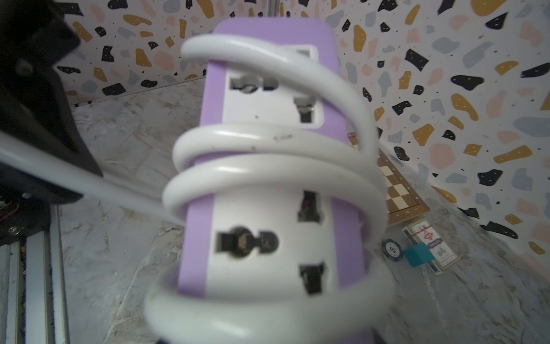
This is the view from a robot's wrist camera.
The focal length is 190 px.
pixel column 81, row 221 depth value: 34.4 cm
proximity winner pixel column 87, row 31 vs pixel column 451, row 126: pixel column 451, row 126
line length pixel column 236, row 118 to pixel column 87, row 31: 71.1 cm
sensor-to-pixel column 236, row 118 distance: 6.6 cm
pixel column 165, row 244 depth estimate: 33.7 cm
